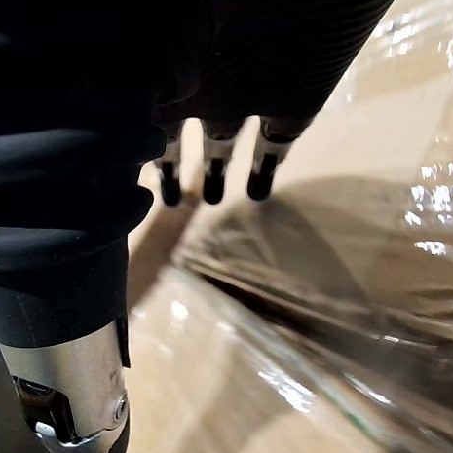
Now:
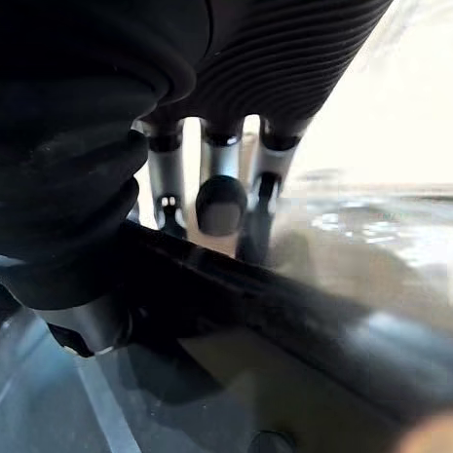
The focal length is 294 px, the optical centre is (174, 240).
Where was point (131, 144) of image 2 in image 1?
on the gripper
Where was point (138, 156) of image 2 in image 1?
on the gripper
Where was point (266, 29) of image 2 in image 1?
on the gripper
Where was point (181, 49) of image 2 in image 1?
on the gripper
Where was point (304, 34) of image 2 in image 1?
on the gripper
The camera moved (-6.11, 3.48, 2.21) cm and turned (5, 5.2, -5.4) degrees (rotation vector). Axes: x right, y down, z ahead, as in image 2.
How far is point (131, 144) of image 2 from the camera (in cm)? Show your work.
Same point in image 1: it moves with the camera, so can't triangulate
Estimated depth ≈ 6.9 cm
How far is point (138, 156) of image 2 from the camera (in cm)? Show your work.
Same point in image 1: it moves with the camera, so can't triangulate
Estimated depth ≈ 7.1 cm
